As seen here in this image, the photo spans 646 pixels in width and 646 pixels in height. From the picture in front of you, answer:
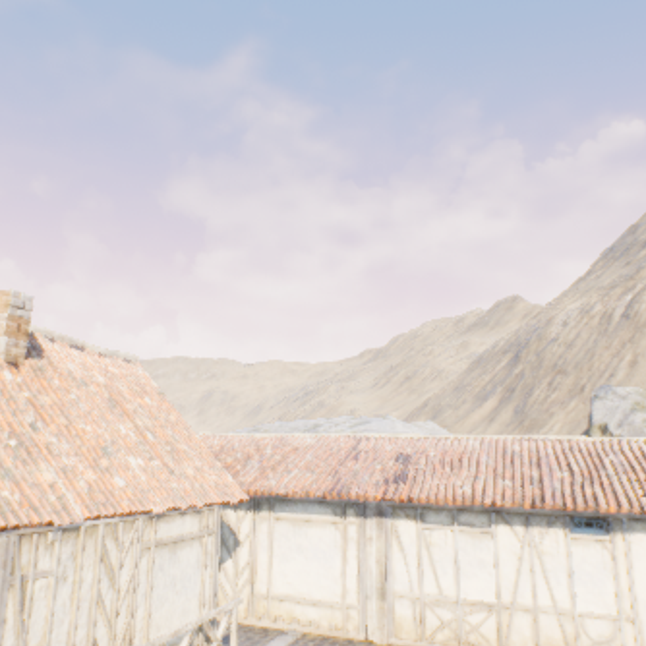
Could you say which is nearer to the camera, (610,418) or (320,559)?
(320,559)

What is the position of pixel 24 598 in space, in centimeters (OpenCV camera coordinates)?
(-353, 323, 712)

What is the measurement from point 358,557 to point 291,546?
1647 mm

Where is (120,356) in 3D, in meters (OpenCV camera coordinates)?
(-4.66, 0.77, 13.77)

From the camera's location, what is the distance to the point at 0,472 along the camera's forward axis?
7.34m

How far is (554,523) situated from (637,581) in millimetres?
1690

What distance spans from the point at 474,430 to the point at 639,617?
158 ft

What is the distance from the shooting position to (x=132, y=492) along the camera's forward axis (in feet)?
31.2

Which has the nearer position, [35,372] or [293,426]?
[35,372]

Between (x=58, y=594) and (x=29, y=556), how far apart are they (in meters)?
0.80

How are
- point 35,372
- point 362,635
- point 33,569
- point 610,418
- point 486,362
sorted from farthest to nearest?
point 486,362 > point 610,418 > point 362,635 > point 35,372 > point 33,569

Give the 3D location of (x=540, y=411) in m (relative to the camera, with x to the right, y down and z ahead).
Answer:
(17.90, 7.29, 54.46)

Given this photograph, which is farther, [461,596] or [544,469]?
[544,469]

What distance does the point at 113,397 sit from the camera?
38.6ft

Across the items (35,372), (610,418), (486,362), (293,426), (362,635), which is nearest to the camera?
(35,372)

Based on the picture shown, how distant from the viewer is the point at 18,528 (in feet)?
22.9

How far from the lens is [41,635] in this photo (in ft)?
24.2

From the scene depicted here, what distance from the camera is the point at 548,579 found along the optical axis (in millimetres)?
13297

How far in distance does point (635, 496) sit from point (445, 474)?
371 cm

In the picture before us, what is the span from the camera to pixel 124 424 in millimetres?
11167

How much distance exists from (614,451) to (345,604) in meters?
7.18

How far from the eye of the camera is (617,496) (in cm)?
1287

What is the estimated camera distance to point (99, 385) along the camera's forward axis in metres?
11.7
